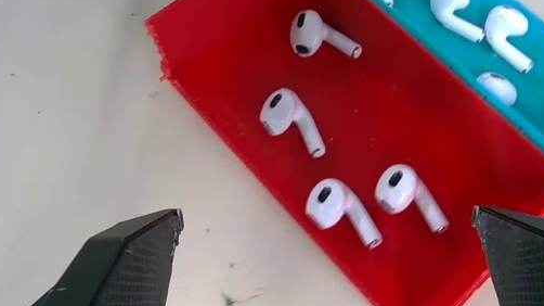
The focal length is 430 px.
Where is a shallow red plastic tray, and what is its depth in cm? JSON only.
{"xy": [388, 107], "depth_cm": 24.2}
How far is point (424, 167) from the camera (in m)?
0.228
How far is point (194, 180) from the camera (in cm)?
22.6
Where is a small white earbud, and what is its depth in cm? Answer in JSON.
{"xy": [285, 110], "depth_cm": 22.4}
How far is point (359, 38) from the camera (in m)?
0.246
